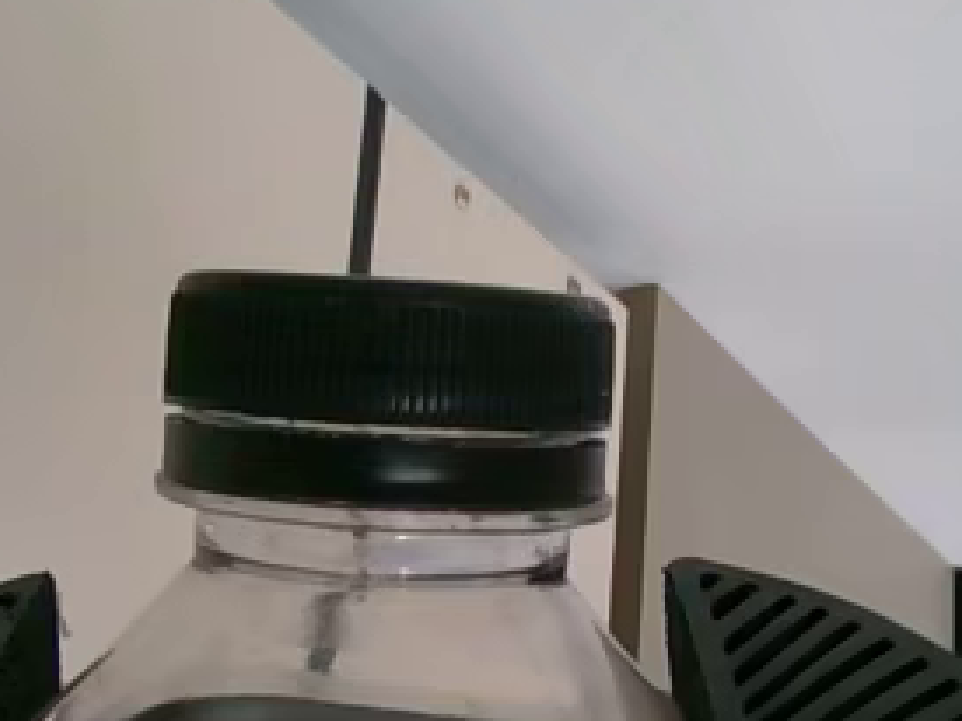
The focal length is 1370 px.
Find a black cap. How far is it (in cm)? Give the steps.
Location: (320, 386)
Edge pixels: (380, 506), (396, 283)
Size in the image = sqrt((396 - 380)^2 + (506 - 283)^2) = 224 px
Real size ≈ 1.7 cm
Depth = focal length * real size / size in the image = 1370 * 1.7 / 224 = 10.4 cm
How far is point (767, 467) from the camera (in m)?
1.005
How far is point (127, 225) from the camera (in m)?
0.549
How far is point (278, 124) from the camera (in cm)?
62.4
